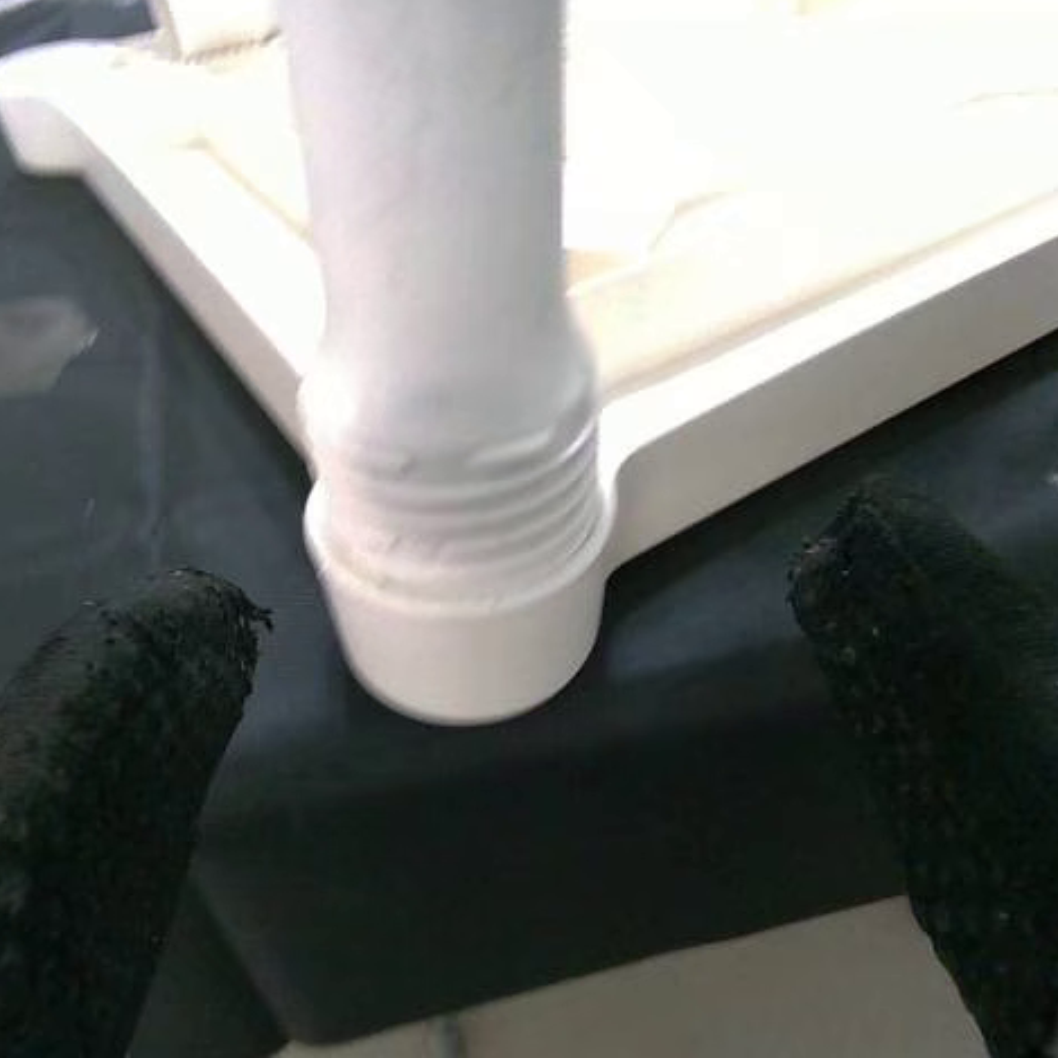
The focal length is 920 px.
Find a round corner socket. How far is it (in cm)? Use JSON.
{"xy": [470, 662], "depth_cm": 16.2}
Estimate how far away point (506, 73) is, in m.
0.095
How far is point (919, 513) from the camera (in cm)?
8.8
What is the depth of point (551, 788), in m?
0.178
